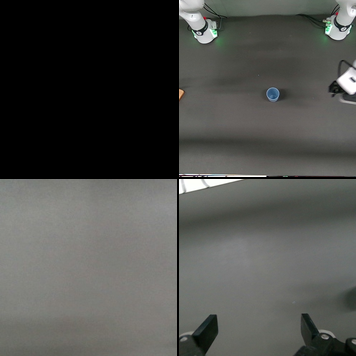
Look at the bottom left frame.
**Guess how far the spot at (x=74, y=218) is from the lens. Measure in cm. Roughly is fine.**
~55 centimeters

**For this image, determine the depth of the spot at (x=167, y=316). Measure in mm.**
~541 millimeters

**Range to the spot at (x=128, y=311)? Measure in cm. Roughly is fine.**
~55 centimeters

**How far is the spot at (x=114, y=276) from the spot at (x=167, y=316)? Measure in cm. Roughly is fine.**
~13 centimeters

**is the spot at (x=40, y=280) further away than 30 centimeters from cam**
yes

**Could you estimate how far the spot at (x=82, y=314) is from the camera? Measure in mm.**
~568 millimeters

